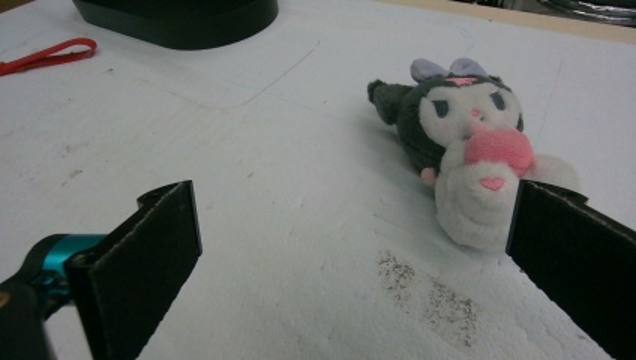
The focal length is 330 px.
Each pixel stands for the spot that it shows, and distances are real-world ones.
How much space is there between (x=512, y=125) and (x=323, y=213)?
0.350 ft

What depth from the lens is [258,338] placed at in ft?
0.477

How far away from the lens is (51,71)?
0.331 meters

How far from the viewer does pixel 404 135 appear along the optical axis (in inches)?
7.16

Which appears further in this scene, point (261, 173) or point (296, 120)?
point (296, 120)

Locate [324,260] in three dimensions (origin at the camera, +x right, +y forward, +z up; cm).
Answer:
(0.4, 16.8, -4.1)

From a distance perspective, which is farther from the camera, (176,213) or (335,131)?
(335,131)

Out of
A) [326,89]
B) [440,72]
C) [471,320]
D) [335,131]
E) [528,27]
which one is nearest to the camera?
[471,320]

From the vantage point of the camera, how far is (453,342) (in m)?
0.137

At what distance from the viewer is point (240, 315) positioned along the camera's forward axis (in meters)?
0.153

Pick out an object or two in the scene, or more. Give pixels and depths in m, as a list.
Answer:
- small black-and-white plush toy (464, 141): 0.151 m

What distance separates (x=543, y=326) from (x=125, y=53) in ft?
1.356

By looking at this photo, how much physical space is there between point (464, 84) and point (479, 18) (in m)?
0.208

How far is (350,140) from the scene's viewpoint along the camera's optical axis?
225mm

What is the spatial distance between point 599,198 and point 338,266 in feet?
0.487

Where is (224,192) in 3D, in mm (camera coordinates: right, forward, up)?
(-58, 203, -8)

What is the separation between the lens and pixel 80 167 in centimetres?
23.1

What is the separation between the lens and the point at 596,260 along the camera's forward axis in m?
0.064
